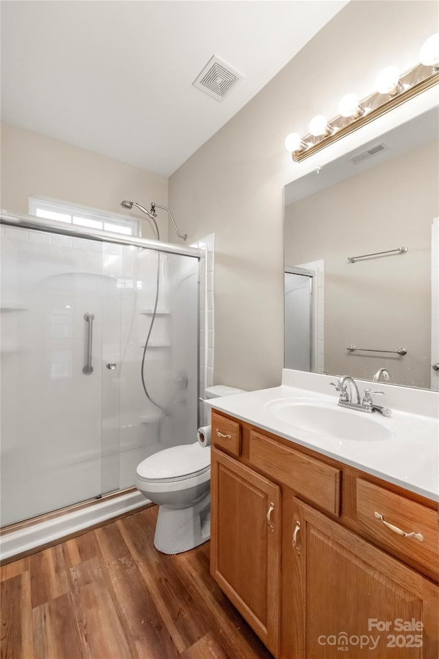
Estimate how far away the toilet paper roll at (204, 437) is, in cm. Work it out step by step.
Edge pixels: (204, 426), (204, 447)
Physical size: about 9.8 cm
Size in the image = 447 - 426 = 21 px
Focal length: about 290 px
Depth = focal length * physical size / size in the image = 290 * 9.8 / 21 = 135.3 cm
